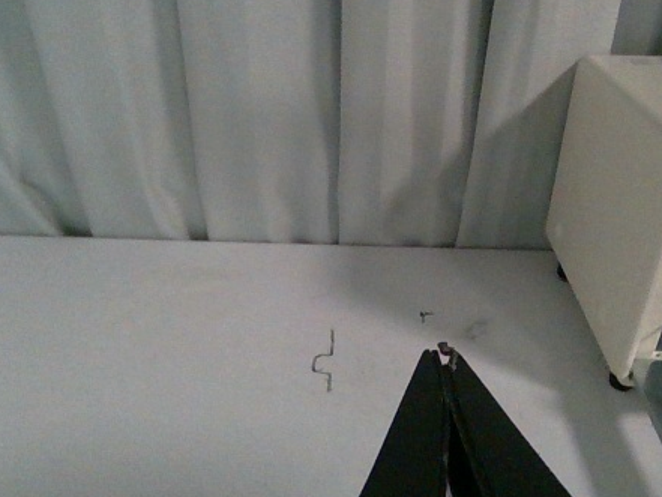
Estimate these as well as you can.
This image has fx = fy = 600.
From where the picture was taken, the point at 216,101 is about 50.6 cm away.
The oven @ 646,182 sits 35.4 cm from the camera.
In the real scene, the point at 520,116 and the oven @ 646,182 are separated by 15.9 cm, point to point.
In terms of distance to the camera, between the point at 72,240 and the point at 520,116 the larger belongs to the point at 72,240.
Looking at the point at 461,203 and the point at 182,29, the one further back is the point at 461,203.
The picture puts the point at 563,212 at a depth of 50.0 cm.
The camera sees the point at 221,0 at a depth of 45.7 cm.
